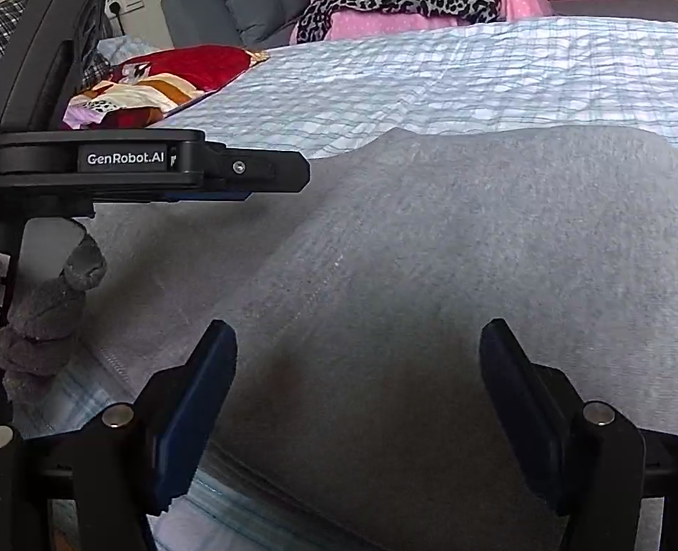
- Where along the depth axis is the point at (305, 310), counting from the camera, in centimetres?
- 18.8 cm
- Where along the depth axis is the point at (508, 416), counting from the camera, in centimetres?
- 9.3 cm
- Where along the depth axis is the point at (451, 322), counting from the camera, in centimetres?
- 15.9 cm
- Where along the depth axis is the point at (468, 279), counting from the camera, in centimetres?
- 17.3 cm
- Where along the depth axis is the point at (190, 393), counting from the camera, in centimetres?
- 8.8 cm
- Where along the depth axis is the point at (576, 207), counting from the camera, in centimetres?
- 17.9 cm
